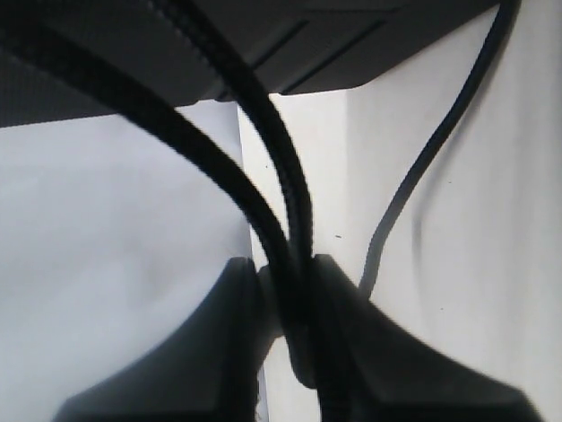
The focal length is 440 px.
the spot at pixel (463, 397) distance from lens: 5.5 cm
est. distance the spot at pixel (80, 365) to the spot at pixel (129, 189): 14.3 cm
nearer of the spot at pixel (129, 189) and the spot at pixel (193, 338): The spot at pixel (193, 338)
